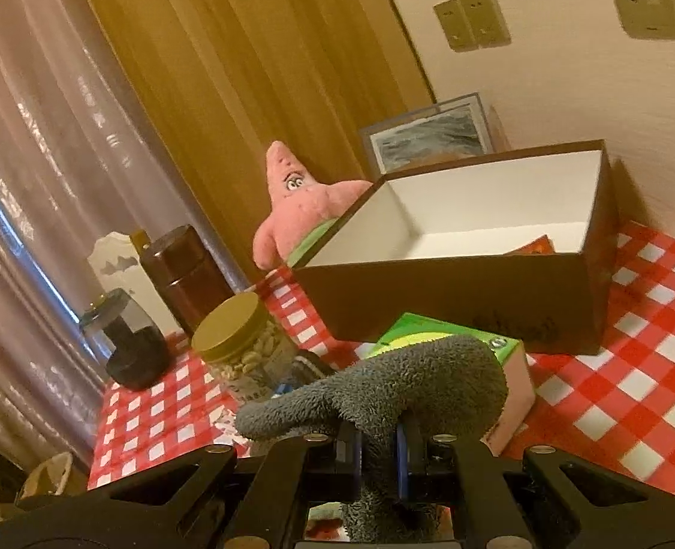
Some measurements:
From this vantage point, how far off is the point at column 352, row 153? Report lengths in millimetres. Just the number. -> 857
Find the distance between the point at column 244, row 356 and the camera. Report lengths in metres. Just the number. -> 0.453
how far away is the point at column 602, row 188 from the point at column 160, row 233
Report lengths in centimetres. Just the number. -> 154.0
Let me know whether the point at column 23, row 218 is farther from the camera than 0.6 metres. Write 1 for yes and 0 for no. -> 1
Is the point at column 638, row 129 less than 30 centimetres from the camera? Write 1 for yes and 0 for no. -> 0
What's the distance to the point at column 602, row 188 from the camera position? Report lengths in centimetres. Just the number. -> 39.2
